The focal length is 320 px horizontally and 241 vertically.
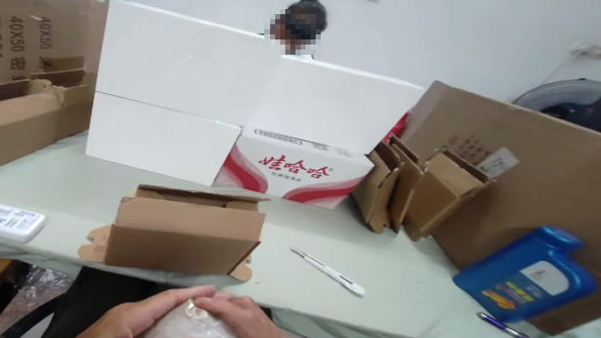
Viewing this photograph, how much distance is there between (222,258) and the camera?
1.569 ft

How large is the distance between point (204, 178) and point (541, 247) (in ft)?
2.164

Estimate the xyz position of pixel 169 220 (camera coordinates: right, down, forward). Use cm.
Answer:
(-16.7, 9.0, 39.0)

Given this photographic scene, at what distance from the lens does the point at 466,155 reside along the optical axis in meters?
1.044

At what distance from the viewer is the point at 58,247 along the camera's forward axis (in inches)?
20.85

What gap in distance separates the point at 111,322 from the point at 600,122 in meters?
2.723

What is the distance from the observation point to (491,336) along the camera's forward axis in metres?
0.723

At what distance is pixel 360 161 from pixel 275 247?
0.354 metres

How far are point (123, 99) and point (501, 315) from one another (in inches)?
37.69

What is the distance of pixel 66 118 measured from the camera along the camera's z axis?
0.680 m

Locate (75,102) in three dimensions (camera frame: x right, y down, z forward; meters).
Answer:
(-0.554, -0.233, 0.687)

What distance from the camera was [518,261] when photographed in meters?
0.786

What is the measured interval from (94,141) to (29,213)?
310 millimetres

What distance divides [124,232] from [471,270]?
769 mm

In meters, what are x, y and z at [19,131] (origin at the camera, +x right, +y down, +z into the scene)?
(-0.572, -0.111, 0.524)

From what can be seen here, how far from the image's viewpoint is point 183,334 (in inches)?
8.37

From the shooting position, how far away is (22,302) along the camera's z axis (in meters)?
0.671

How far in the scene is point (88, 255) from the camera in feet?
1.428
